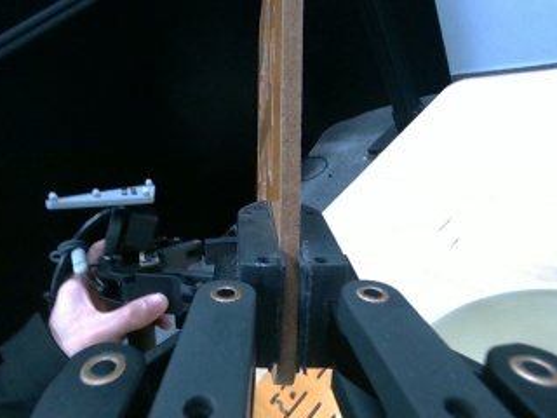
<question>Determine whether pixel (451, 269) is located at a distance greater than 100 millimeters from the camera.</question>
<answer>yes</answer>
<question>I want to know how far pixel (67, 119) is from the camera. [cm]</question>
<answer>97.5 centimeters</answer>
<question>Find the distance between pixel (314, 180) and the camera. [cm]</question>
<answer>166.9 centimeters</answer>
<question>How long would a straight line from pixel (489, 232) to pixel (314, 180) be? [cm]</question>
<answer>132.9 centimeters</answer>
